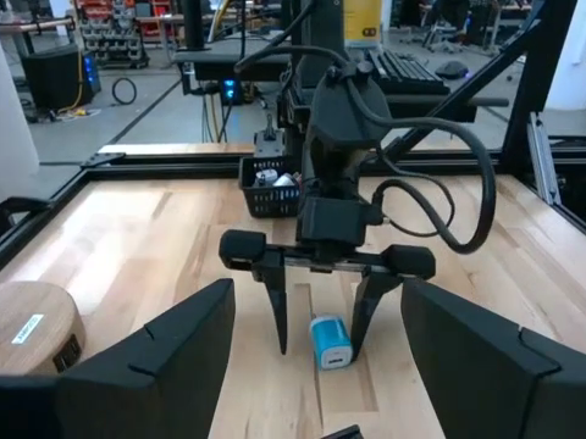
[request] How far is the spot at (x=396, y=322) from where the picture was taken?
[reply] Around 14.8 in.
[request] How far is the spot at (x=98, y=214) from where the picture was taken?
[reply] Around 22.2 in.
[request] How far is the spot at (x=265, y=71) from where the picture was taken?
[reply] Around 36.4 in.
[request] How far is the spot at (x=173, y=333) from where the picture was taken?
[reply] Around 2.8 in.
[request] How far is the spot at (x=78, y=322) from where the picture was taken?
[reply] Around 13.8 in.
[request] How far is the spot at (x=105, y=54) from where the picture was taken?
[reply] Around 191.4 in.
